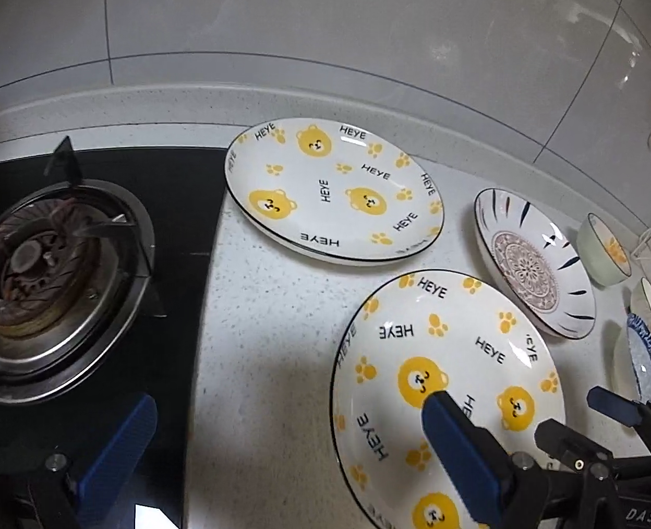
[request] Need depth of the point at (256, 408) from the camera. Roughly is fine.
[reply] 17 cm
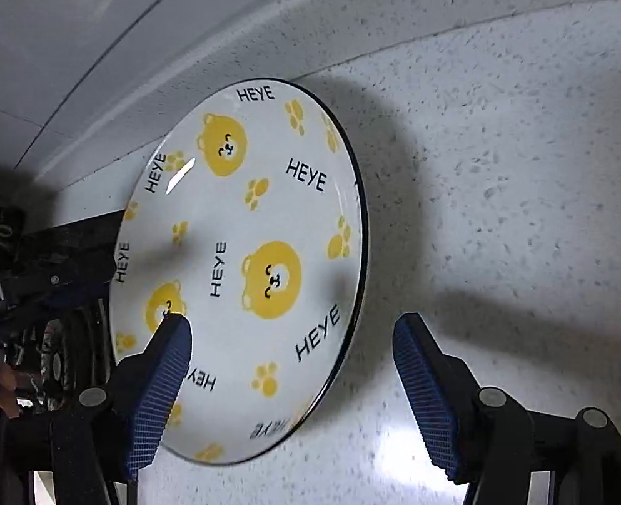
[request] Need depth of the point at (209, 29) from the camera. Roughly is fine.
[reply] 19 cm
